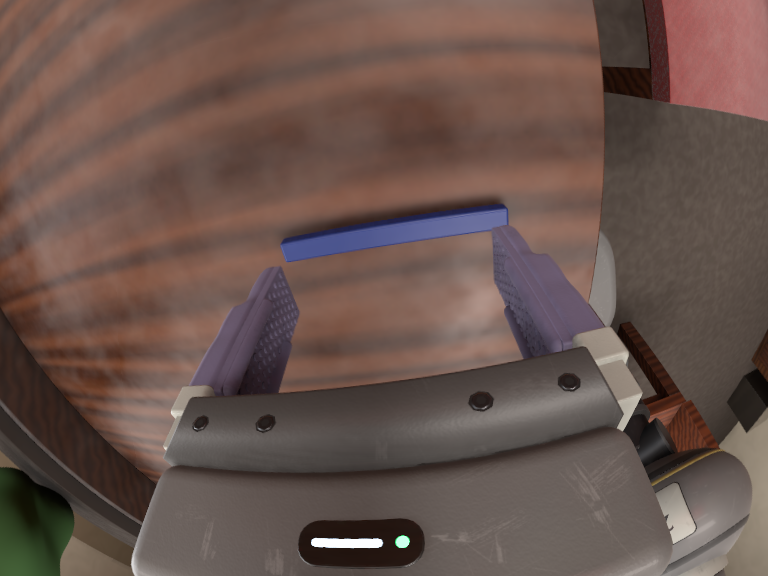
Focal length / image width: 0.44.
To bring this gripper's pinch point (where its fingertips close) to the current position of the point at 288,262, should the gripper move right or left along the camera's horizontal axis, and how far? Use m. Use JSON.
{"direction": "left", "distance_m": 0.065}

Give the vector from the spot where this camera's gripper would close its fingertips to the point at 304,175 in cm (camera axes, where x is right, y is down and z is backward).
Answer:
(-4.9, -5.8, -3.4)

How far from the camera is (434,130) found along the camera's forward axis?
17.3 cm

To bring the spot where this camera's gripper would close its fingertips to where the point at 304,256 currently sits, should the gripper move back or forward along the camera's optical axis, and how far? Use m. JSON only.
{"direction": "forward", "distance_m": 0.052}

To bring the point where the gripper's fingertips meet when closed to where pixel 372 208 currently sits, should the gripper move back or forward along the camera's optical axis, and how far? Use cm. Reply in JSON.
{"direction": "forward", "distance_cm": 4.6}

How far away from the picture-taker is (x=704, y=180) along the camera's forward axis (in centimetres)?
86.7

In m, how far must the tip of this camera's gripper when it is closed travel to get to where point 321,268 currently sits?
0.081

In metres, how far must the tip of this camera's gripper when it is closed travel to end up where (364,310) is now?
0.091

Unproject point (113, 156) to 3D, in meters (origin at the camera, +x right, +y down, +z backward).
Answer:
(-0.187, -0.091, -0.171)

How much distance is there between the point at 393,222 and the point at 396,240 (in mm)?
11

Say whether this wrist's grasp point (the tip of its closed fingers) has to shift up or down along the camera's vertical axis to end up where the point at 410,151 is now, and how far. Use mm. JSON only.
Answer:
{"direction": "up", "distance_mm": 69}

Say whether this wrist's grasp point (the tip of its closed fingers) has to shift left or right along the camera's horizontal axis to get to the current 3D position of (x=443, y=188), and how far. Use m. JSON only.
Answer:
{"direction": "right", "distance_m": 0.033}

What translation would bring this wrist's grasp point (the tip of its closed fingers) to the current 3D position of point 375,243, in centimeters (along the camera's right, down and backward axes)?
(-0.7, -1.9, -4.7)

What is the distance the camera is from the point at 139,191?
0.614ft

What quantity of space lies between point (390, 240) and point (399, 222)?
12mm

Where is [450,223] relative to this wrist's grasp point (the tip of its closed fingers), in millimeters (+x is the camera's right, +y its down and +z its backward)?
(36, -30, -40)

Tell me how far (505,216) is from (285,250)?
13.5 centimetres

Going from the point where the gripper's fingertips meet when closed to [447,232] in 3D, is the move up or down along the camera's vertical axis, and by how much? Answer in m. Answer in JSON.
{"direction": "up", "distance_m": 0.026}

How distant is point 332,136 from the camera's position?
0.175 metres

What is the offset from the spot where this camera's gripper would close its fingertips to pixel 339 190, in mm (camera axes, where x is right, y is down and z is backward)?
(-28, -50, -39)
